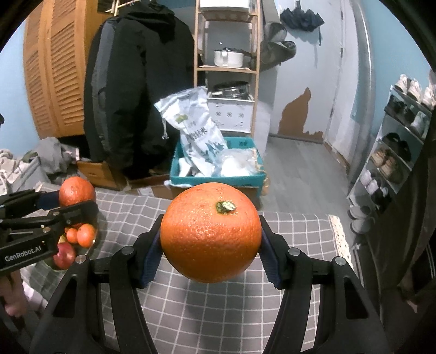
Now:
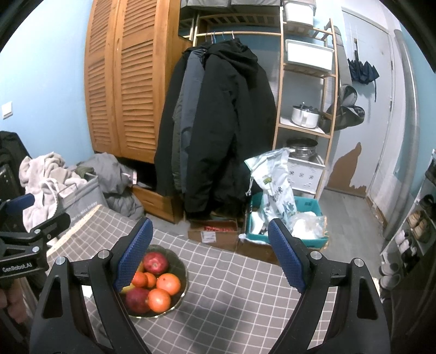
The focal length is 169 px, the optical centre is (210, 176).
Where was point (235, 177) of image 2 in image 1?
[154, 125]
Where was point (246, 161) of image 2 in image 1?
[155, 104]
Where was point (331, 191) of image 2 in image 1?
[283, 138]
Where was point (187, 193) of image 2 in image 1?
[111, 150]
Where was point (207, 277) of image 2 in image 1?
[121, 224]
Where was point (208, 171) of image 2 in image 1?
[124, 124]
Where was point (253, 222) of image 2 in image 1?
[179, 167]
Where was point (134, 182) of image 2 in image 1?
[77, 159]
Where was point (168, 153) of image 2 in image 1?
[92, 118]
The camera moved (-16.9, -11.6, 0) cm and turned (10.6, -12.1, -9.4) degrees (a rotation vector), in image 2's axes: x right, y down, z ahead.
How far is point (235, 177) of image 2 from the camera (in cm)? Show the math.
Same point in image 1: (154, 125)
Lens distortion: too large to triangulate
Estimated depth ≈ 72.6 cm
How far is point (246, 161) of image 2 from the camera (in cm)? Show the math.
Same point in image 1: (155, 104)
Lens distortion: too large to triangulate
Estimated depth ≈ 60.3 cm
